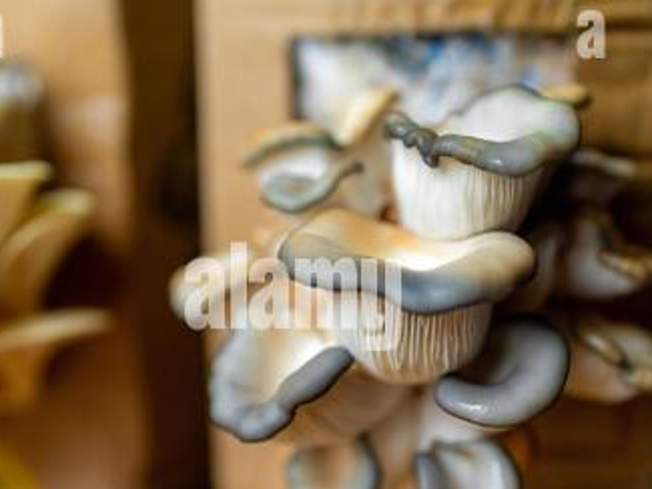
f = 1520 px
Taking 30 in as the threshold, is the gray mushroom cap located at <396, 269> beyond it from the camera? Reply YES or NO.
Answer:
NO
which is deeper pixel <438, 157> or pixel <167, 5>
Answer:
pixel <167, 5>
What's the difference between how far pixel <181, 477> is and how far pixel <456, 169> is from the camera, in inches?
Answer:
6.6 in
What's the length of the vector from the gray mushroom cap located at <396, 269> to pixel <438, 157>, in inches?
Answer:
1.4 in
From pixel <181, 477>, how far is pixel <456, 169>, in inches?
Answer:
8.5 in
